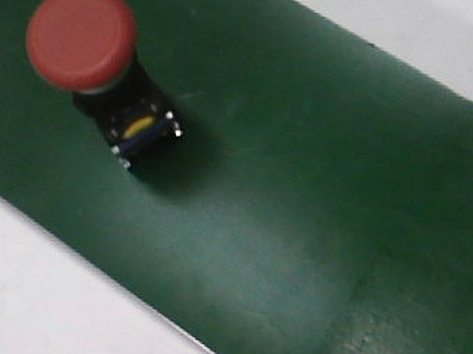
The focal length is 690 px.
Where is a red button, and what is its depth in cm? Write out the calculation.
Location: (82, 30)
Edge pixels: (27, 37), (135, 37)
Size in the image = 135 − 27 = 108 px
True size ≈ 3.8 cm
Depth = focal length × true size / size in the image = 690 × 3.8 / 108 = 24.3 cm
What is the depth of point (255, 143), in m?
0.296
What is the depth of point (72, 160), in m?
0.306
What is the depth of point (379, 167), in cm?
28.7
